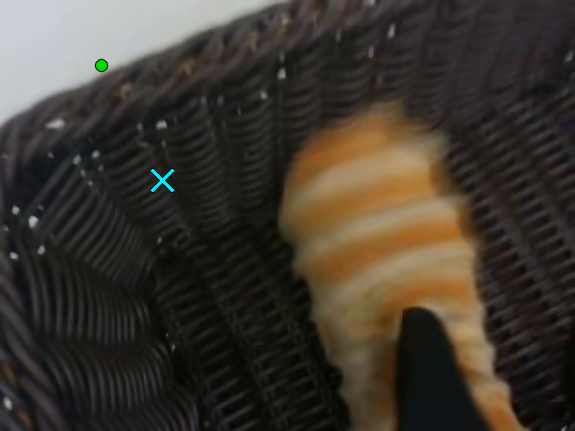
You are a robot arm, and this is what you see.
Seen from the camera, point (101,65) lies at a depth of 0.28 m.
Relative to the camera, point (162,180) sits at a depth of 0.24 m.
